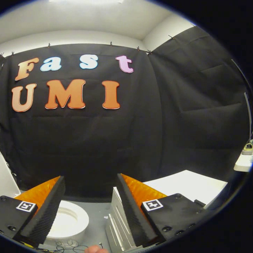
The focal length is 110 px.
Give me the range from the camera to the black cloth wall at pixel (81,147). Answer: 1069 millimetres
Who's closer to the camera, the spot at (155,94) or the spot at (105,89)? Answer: the spot at (105,89)
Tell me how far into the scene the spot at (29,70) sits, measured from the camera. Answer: 833 millimetres
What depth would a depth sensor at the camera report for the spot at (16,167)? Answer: 876 millimetres
